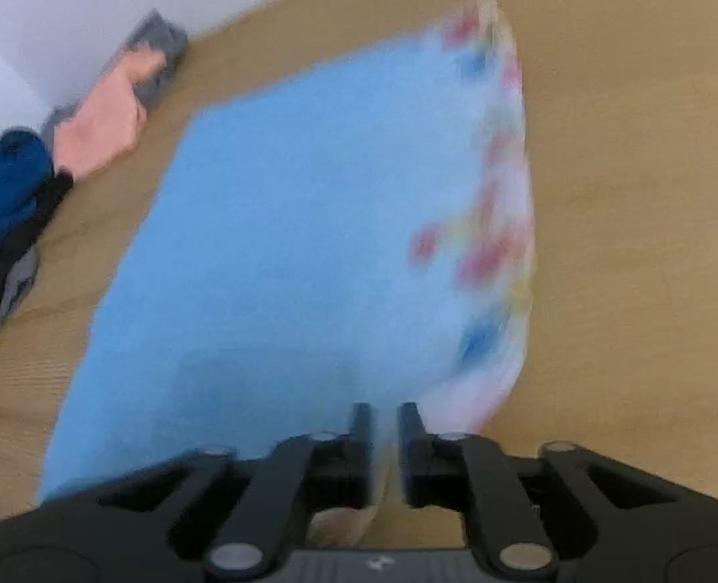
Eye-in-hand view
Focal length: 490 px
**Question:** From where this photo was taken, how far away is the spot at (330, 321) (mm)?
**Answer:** around 290 millimeters

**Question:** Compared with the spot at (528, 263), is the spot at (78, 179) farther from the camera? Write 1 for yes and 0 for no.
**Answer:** 1

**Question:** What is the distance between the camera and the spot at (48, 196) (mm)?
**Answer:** around 647 millimeters

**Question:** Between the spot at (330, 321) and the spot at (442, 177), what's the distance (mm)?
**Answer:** around 116 millimeters

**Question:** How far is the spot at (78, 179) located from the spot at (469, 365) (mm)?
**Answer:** around 670 millimeters

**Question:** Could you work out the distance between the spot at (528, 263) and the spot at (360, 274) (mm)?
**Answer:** around 100 millimeters

